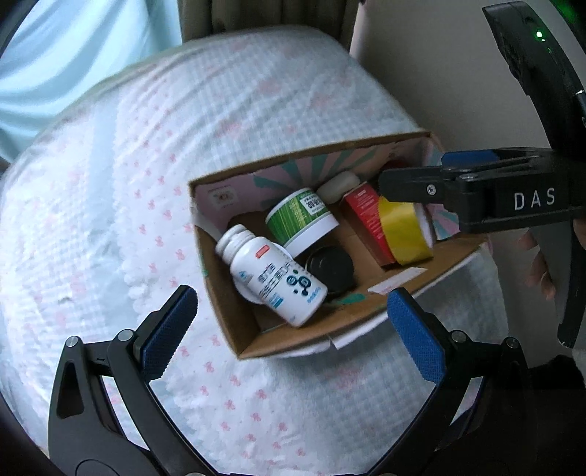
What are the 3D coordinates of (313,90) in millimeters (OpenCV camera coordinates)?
(44, -283, 381)

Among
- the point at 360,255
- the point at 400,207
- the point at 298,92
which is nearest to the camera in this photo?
the point at 400,207

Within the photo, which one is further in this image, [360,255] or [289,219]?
[360,255]

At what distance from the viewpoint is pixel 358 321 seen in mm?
154

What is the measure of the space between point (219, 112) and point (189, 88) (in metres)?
0.127

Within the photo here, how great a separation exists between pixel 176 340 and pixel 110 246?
0.903 ft

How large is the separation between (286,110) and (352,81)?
0.203 m

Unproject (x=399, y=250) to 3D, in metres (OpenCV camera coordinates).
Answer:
(0.119, 0.021, 0.225)

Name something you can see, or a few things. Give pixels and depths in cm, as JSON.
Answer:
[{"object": "white pill bottle", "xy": [271, 275], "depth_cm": 18.9}, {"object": "green-labelled tub", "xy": [300, 219], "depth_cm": 21.9}, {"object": "cardboard box", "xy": [293, 340], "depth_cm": 15.9}, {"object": "red carton", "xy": [366, 219], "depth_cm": 25.0}]

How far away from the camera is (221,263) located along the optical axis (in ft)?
0.672

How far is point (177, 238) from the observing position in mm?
267

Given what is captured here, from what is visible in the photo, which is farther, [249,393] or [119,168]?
[119,168]

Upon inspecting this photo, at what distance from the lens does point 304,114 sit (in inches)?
13.93

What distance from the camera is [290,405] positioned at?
211 mm

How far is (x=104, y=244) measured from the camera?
25.1 cm

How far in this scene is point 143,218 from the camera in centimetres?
27.0

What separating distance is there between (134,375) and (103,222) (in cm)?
33.4

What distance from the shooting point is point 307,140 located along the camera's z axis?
334mm
